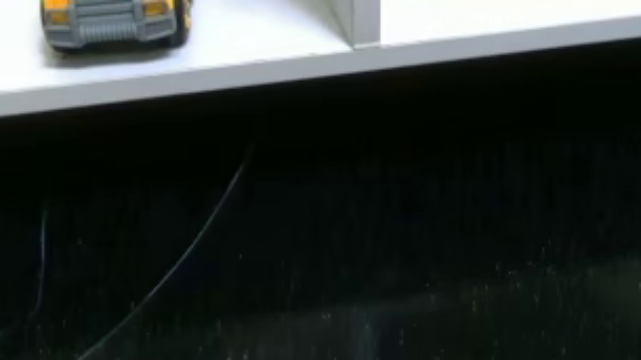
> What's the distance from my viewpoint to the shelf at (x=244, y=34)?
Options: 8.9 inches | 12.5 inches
12.5 inches
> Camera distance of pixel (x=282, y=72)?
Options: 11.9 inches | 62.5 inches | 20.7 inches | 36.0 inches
11.9 inches
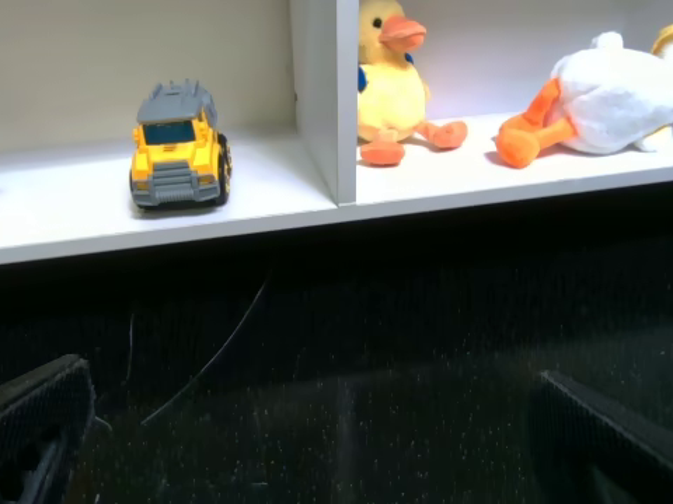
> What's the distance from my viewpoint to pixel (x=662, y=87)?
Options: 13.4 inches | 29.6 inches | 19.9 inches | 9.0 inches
13.4 inches
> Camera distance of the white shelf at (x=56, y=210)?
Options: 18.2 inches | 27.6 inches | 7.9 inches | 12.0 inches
12.0 inches
